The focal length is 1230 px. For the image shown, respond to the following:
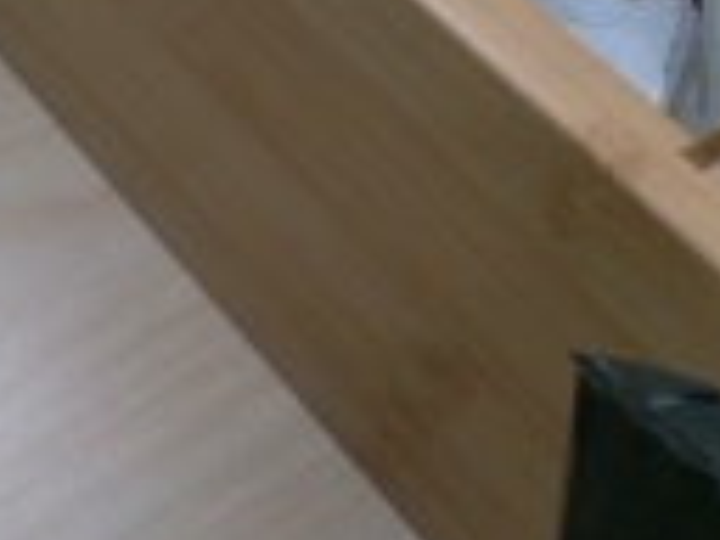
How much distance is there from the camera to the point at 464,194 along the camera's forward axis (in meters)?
0.152

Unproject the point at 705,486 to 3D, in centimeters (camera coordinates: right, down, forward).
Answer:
(2.2, 1.5, 8.5)

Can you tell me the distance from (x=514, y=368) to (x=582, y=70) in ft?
0.122

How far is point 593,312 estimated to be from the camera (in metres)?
0.145

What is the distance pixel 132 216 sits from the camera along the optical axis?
212mm

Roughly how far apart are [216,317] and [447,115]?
0.068 m

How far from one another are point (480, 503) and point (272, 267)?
0.047 meters

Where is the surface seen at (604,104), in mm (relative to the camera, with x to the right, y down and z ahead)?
(26, -18, 141)

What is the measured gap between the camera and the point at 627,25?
0.178 m

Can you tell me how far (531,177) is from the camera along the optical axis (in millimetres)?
143

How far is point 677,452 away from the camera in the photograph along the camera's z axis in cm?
8.8

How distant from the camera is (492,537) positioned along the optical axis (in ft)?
0.569

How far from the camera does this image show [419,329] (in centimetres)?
16.8

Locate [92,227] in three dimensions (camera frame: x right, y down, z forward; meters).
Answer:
(-0.046, -0.007, 0.208)

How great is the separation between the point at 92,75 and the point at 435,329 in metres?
0.079

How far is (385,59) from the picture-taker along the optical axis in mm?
153

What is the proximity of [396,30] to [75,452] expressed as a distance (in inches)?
3.08
